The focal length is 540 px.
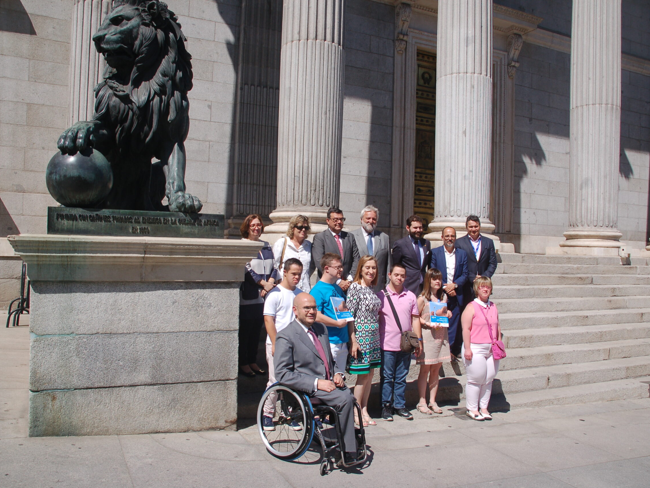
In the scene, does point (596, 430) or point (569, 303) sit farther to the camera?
point (569, 303)

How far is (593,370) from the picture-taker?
751 centimetres

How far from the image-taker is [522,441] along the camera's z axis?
206 inches

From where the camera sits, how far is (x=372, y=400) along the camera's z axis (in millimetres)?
6112

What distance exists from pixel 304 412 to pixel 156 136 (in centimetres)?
286

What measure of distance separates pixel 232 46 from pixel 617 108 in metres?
9.09

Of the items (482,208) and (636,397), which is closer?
(636,397)

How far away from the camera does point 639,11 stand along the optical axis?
60.5 feet

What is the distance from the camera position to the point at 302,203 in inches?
344

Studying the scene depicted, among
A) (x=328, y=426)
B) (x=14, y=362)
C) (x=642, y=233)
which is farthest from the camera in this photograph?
(x=642, y=233)

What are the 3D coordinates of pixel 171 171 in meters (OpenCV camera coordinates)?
(-1.46, -0.70, 5.21)

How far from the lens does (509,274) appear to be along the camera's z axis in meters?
9.96

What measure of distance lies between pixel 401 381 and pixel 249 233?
2.38m

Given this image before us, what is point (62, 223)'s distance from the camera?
183 inches

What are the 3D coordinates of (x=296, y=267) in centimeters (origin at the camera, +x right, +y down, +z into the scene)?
(-28, 22, 524)

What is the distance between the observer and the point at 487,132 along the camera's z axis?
33.1 feet

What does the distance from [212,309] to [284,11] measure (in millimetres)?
6208

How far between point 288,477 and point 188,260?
2.03m

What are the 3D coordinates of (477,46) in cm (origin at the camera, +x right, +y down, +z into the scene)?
(288, -371, 1012)

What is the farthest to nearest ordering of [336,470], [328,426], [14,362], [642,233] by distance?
[642,233] > [14,362] > [328,426] > [336,470]

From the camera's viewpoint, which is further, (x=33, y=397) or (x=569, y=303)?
(x=569, y=303)

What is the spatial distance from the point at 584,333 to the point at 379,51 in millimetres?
9206

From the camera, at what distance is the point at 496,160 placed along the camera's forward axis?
52.4 feet
